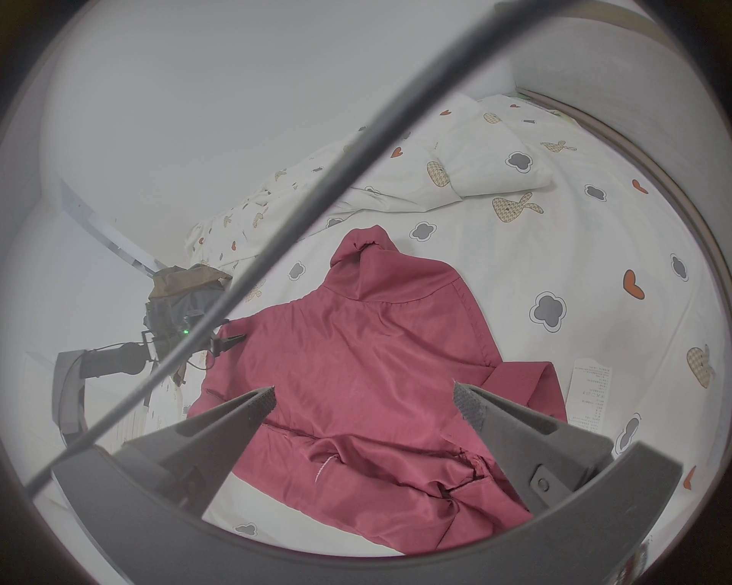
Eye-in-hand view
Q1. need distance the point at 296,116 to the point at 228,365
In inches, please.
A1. 37.4

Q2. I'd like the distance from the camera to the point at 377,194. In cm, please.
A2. 37.0

